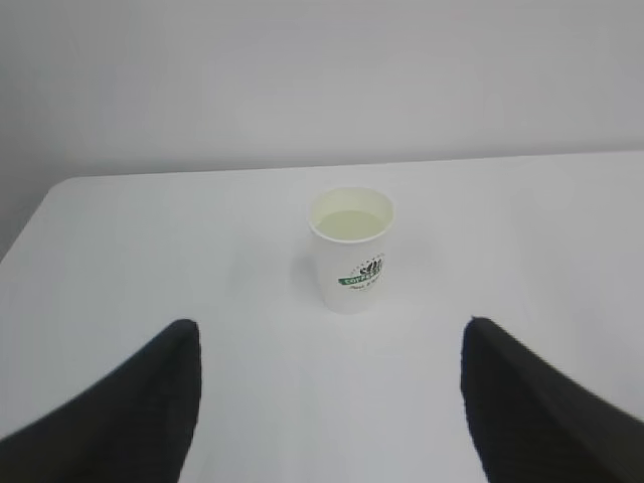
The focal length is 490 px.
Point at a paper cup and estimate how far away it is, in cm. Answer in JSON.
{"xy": [349, 218], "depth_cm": 49.4}
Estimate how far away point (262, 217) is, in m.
0.620
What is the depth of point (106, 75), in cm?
64.4
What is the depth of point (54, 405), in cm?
42.9
